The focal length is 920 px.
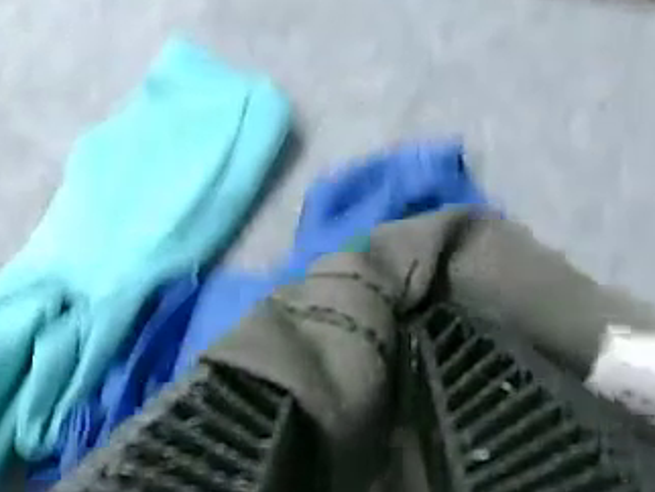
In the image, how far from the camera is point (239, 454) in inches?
3.90

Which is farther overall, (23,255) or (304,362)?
(23,255)

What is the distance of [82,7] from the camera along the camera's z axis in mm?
572

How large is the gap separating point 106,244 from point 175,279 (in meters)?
0.047

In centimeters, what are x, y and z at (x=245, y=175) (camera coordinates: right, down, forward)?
(-4.1, -3.5, 46.2)

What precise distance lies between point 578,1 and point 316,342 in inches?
17.82

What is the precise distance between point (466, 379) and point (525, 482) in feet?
0.061

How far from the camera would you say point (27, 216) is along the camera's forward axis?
49.6 centimetres

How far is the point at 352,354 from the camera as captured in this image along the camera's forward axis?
0.392ft

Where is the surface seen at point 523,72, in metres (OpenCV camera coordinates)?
(0.108, -0.096, 0.497)

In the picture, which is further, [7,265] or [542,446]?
[7,265]

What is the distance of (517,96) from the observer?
0.490 m

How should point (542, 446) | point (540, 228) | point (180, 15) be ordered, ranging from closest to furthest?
point (542, 446), point (540, 228), point (180, 15)

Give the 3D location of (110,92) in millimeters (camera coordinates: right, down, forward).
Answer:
(-123, -88, 532)

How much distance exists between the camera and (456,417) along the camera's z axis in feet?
0.330

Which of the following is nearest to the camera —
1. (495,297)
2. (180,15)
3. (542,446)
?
(542,446)

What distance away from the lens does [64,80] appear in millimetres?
542

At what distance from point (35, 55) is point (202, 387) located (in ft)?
1.616

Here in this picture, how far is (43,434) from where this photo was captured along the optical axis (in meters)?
0.372

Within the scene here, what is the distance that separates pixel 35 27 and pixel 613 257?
1.203 feet

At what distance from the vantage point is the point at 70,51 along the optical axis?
55.3cm

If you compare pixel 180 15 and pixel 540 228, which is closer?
pixel 540 228

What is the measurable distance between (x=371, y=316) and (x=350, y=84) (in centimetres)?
40.0
